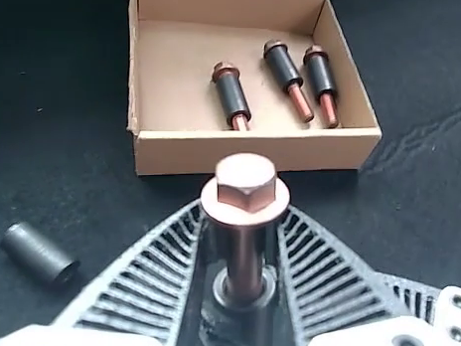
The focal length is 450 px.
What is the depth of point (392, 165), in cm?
34.7
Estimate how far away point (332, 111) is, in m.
0.333
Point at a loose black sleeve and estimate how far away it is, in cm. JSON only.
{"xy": [39, 256], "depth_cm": 21.9}
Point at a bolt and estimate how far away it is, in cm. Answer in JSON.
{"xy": [244, 187], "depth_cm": 11.0}
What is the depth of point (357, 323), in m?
0.083
